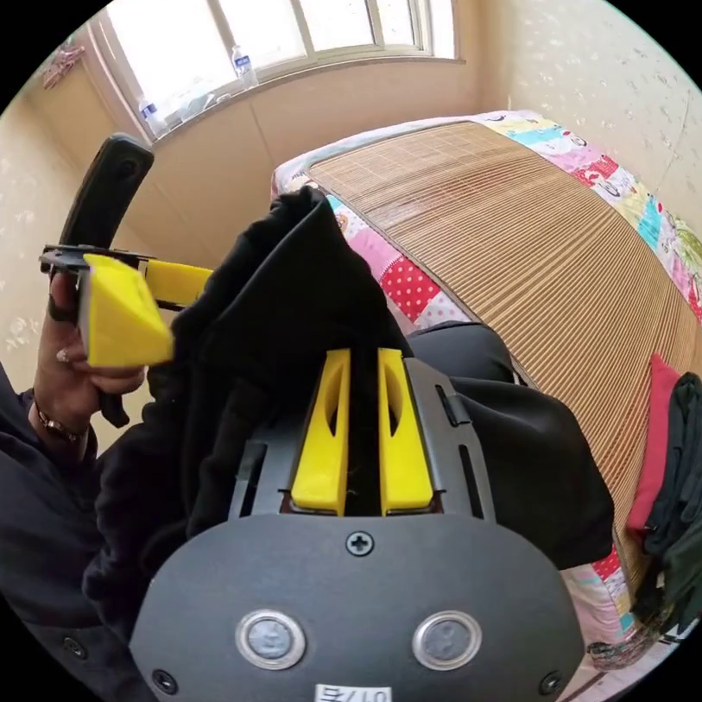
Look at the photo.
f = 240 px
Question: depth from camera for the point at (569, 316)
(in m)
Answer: It's about 0.340m away.

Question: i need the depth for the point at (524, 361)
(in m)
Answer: It's about 0.321m away.

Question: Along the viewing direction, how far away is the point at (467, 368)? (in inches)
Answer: Its depth is about 9.5in.

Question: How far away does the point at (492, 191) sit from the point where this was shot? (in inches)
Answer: 19.5in.

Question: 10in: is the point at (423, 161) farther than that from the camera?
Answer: Yes

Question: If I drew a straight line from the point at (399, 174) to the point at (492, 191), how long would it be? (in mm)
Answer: My estimate is 258mm.

